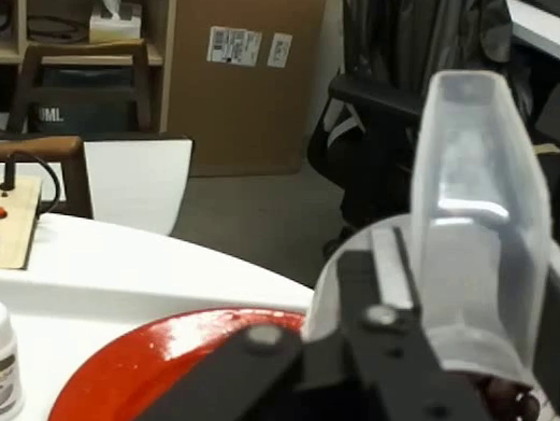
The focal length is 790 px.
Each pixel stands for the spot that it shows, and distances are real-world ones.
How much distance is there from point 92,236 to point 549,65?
1335mm

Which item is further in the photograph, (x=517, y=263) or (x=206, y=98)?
(x=206, y=98)

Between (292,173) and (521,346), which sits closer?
(521,346)

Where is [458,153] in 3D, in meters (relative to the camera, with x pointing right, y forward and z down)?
(0.041, 0.179, -0.013)

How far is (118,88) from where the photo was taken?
2.176 m

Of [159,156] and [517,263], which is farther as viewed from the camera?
[159,156]

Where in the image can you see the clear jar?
(480, 235)

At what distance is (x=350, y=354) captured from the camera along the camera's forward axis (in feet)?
0.390

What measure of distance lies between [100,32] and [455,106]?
229.3 centimetres

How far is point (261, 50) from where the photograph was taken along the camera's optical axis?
94.50 inches

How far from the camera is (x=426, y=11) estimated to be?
1.628 m

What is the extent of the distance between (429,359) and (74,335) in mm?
505

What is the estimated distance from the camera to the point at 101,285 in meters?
0.586

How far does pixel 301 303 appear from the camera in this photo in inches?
25.95

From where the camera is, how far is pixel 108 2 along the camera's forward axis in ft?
7.785

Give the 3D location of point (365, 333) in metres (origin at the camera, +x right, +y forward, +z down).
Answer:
(0.013, 0.123, 0.019)

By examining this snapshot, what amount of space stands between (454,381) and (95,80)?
221.3 cm

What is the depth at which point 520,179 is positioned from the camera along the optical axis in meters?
0.169
